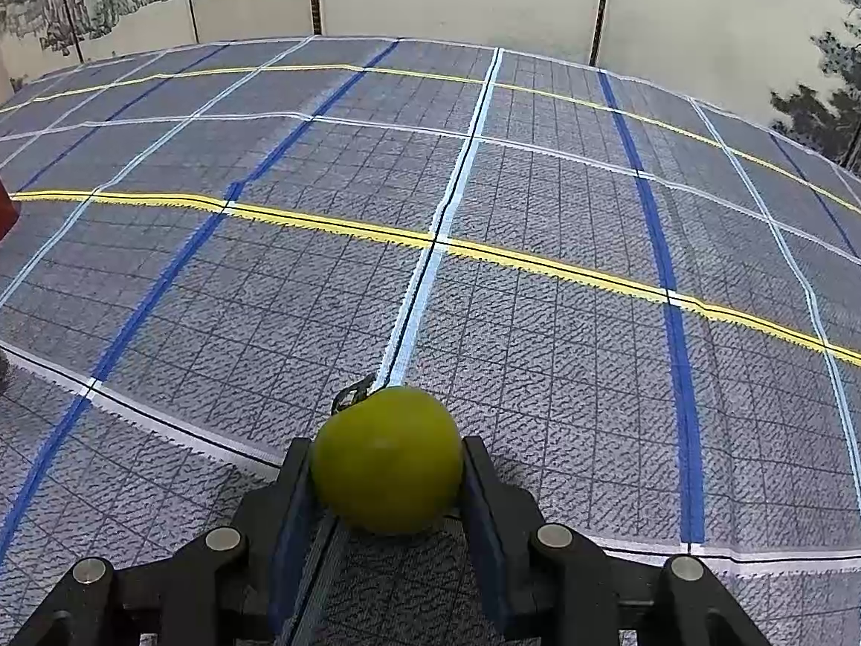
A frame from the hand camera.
To grasp the green tomato seen at (387,461), what opening width is needed? Reply in plain English.
Answer: It's about 36 millimeters across.
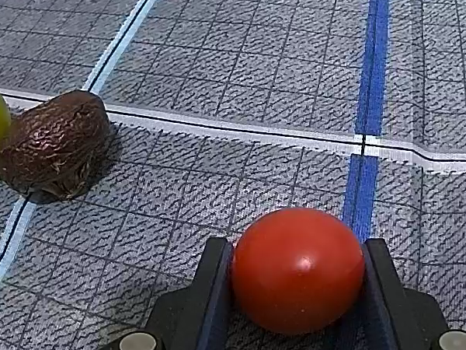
To grasp the red tomato seen at (297,270), what opening width is needed? Reply in plain English.
Answer: It's about 31 millimeters across.
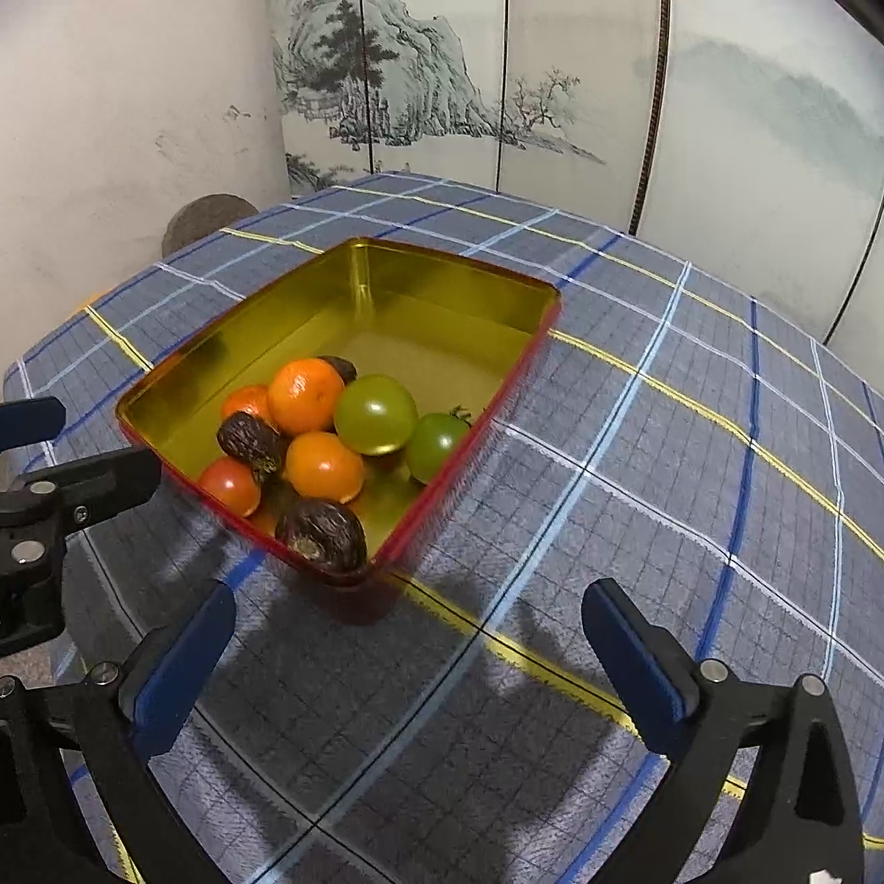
To grasp the larger green round fruit seen at (376,413), what opening width is needed? Reply in plain English.
Answer: It's about 37 millimeters across.
